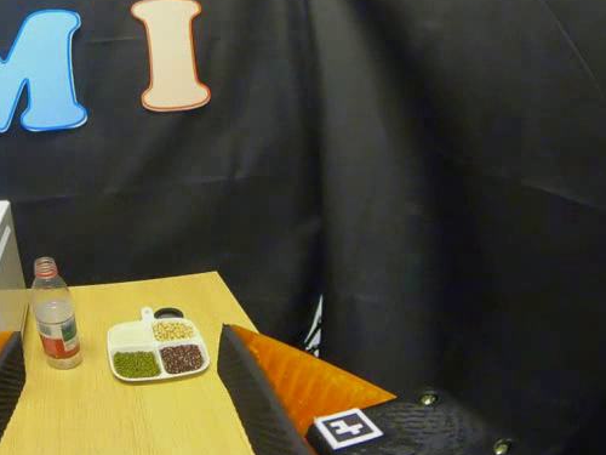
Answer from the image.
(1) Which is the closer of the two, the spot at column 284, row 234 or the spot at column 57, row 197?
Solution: The spot at column 57, row 197
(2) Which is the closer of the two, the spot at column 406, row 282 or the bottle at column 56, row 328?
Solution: The bottle at column 56, row 328
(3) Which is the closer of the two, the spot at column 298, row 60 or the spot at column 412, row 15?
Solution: The spot at column 412, row 15
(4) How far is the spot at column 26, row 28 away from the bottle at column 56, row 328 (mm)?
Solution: 666 millimetres
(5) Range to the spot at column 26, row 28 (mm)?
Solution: 531 millimetres
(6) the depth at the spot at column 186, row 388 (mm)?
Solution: 515 millimetres
